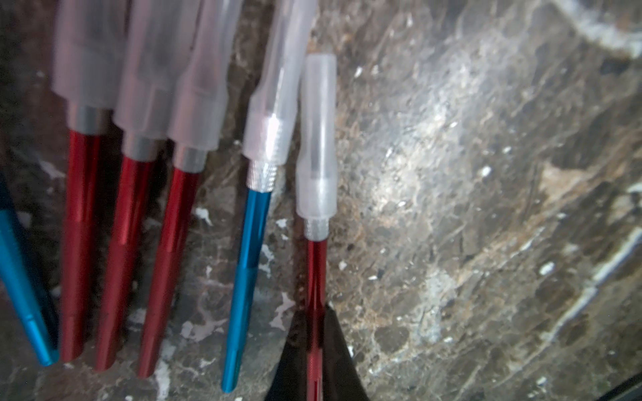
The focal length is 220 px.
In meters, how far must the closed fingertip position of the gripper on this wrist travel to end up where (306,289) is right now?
0.020

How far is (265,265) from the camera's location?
0.282 feet

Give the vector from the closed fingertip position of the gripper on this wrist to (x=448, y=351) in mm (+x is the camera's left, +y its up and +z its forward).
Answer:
(-63, -19, 11)

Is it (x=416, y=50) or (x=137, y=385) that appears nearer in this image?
(x=416, y=50)

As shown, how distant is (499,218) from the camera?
8.2 centimetres

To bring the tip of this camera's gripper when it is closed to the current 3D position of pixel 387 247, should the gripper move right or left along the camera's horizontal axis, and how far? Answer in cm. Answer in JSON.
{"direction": "right", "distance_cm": 2.7}

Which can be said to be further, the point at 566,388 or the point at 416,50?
the point at 566,388

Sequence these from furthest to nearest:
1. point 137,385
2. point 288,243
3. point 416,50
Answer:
point 137,385 > point 288,243 > point 416,50

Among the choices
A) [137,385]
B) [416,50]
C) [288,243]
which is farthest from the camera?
[137,385]

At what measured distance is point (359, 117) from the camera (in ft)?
0.223

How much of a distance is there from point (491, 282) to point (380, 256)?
4.9cm

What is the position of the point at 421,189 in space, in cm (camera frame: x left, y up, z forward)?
(-3.6, 0.2, 7.7)

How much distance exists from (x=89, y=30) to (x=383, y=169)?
8.4cm

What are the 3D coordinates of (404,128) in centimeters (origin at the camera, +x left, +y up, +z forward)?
(-2.8, 1.9, 6.9)

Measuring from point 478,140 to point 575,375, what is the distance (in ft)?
0.456

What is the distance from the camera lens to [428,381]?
11.5cm

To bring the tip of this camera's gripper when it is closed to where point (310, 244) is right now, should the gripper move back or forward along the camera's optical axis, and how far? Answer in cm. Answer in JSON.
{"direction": "back", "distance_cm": 2.2}

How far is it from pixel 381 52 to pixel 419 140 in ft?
0.088

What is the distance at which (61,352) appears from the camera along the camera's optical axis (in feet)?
0.297

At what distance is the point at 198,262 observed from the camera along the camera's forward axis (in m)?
0.085

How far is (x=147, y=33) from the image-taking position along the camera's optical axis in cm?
5.8

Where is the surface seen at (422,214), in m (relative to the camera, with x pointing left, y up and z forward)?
(-0.038, -0.007, 0.080)

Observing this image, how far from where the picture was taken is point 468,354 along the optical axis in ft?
0.354

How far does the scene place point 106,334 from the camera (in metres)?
0.088

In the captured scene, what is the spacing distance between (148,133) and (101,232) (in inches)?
1.79

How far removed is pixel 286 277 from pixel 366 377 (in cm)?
7.0

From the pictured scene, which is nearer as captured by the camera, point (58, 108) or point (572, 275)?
point (58, 108)
